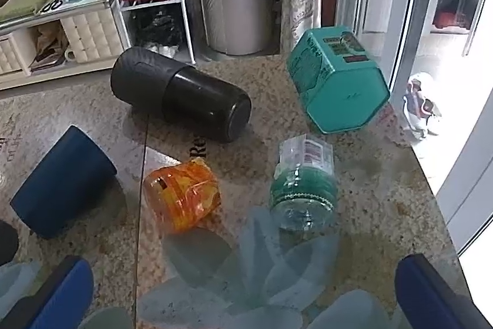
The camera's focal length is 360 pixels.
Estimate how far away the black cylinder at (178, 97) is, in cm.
42.0
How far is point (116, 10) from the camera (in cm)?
155.6
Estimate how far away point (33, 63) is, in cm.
174.8
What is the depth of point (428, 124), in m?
1.32
